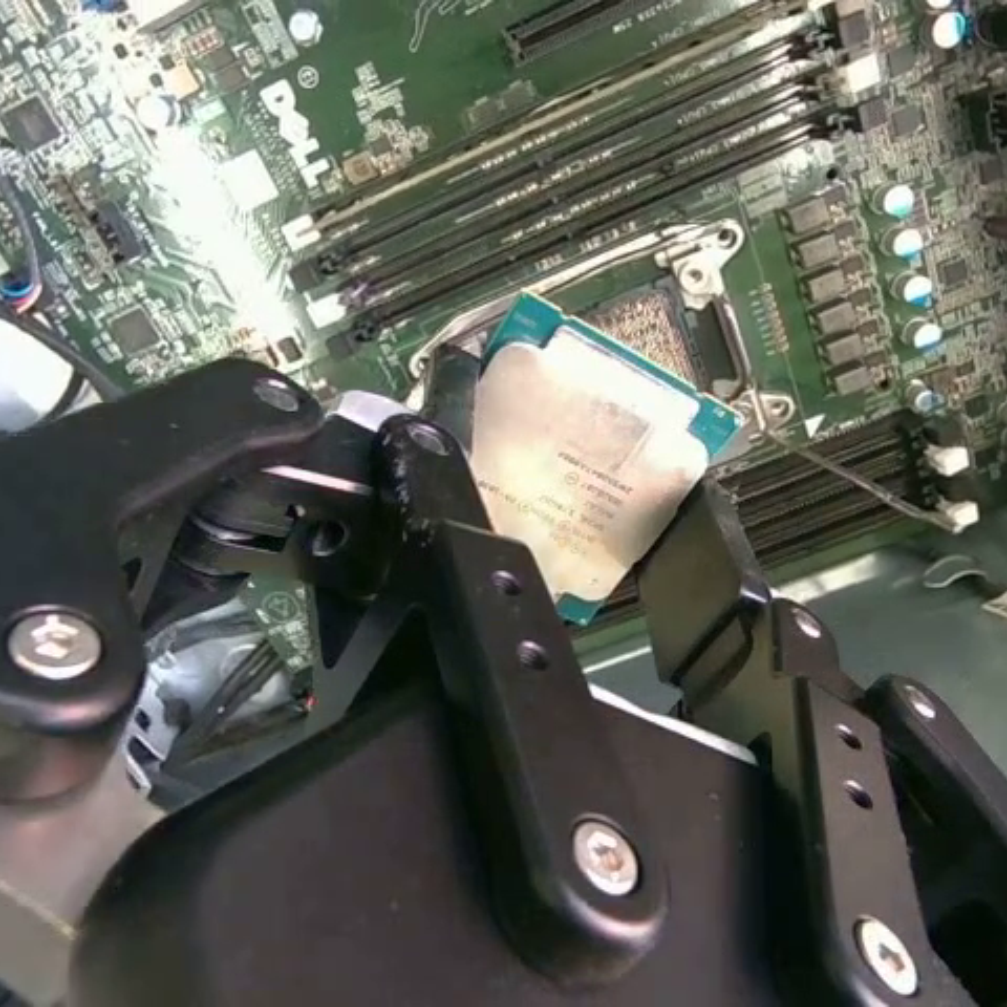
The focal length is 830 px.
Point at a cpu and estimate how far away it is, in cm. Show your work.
Pixel: (573, 479)
Endpoints: (481, 368), (665, 527)
Size in pixels = √((665 − 481)² + (527 − 368)²) = 243 px
Actual size ≈ 4.4 cm
Distance from the camera = focal length × actual size / size in pixels = 830 × 4.4 / 243 = 15.0 cm
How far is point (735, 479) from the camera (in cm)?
27.1
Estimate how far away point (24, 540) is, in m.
0.067
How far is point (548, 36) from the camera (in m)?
0.208
